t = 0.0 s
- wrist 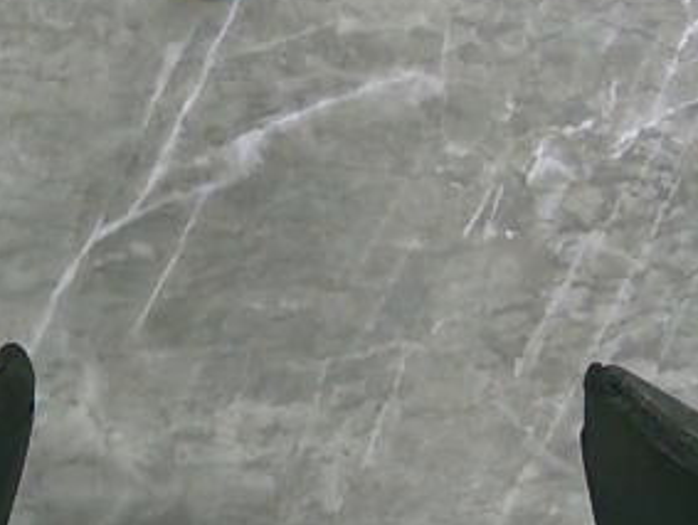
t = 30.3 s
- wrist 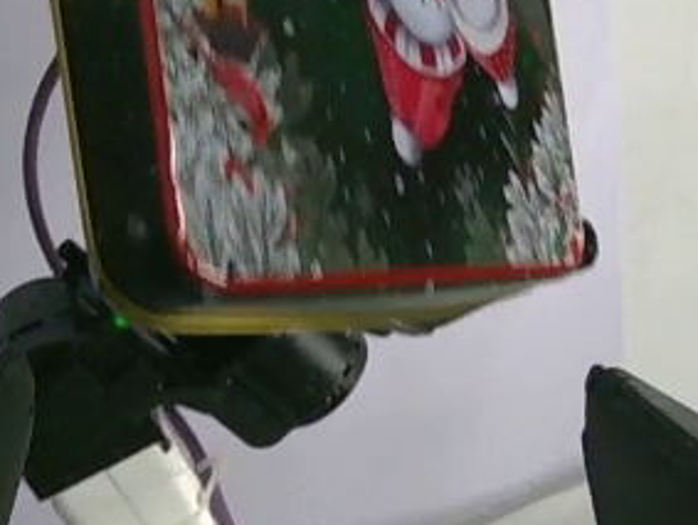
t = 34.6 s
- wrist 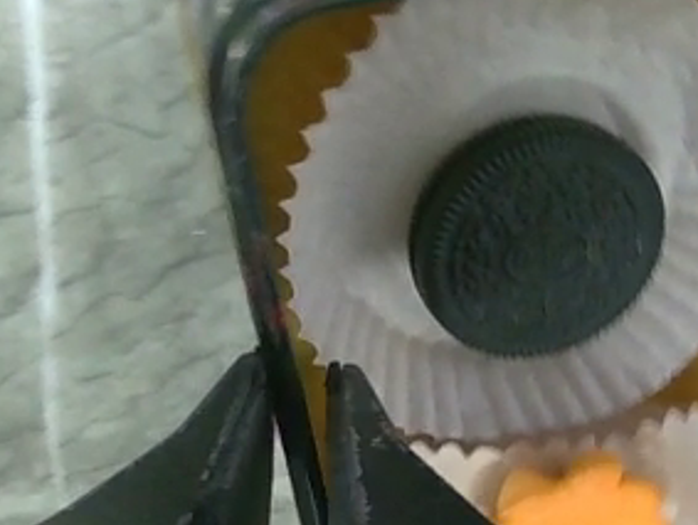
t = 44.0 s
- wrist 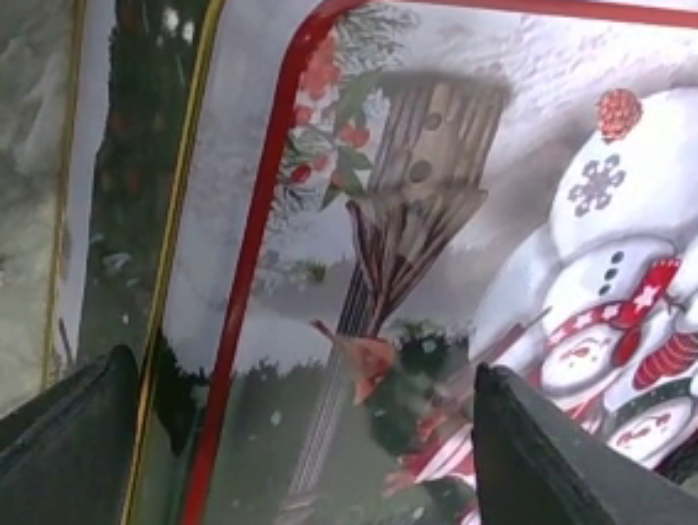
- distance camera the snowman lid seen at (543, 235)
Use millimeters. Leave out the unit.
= 153
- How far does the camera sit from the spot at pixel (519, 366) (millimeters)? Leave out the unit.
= 170
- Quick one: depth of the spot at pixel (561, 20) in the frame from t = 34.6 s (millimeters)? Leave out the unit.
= 158
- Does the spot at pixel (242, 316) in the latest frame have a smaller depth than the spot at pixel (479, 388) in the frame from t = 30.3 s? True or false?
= true
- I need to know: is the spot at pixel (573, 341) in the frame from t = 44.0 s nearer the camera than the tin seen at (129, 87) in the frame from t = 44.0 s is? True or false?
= false
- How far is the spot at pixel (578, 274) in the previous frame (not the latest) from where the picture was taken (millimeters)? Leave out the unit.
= 173
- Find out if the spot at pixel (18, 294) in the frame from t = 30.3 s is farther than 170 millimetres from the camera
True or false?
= true
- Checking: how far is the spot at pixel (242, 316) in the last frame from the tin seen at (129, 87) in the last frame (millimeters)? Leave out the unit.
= 39
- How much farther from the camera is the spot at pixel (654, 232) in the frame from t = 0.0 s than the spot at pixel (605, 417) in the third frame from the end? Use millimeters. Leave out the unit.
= 311
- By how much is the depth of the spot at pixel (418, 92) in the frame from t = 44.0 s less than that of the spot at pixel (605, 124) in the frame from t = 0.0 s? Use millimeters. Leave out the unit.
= 315
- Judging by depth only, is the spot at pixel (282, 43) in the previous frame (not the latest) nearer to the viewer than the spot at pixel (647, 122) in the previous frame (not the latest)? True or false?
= true
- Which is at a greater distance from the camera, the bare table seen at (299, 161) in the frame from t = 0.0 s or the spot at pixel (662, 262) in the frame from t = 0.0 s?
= spot at pixel (662, 262) in the frame from t = 0.0 s
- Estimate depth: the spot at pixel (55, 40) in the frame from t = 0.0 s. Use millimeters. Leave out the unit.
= 337
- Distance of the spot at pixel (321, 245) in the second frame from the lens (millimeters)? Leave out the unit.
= 183
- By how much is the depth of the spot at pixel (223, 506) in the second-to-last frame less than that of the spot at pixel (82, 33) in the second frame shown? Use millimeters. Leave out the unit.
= 73
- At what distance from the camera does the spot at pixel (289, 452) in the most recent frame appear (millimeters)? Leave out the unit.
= 150
